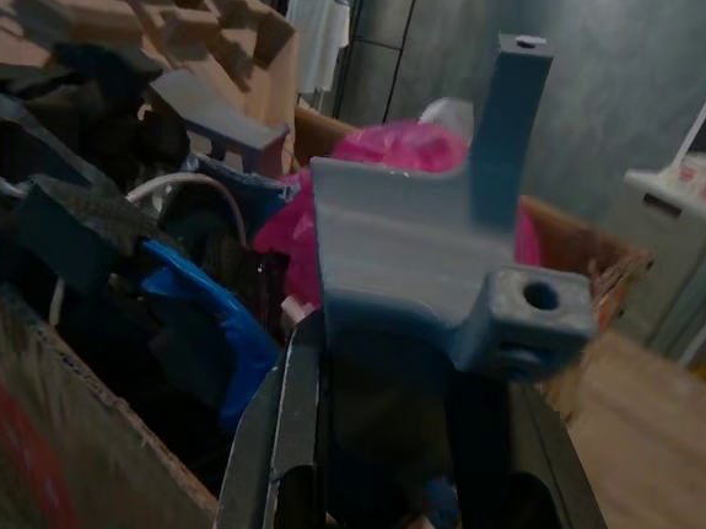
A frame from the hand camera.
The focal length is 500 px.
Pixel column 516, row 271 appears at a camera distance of 7 centimeters.
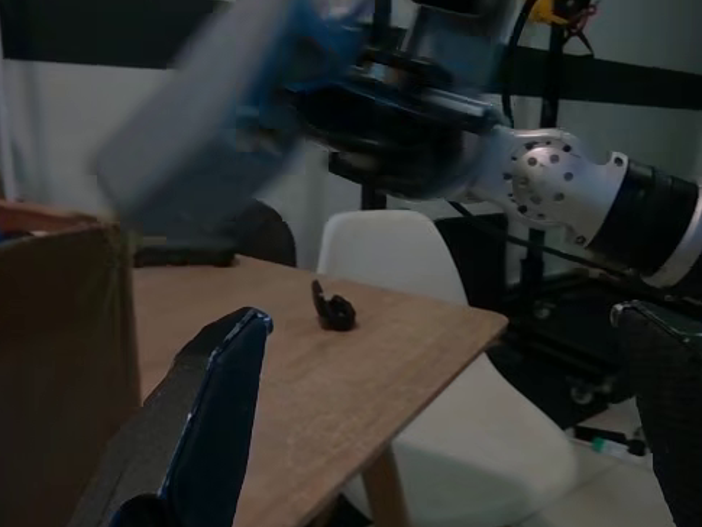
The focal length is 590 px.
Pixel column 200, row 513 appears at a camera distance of 7 centimeters.
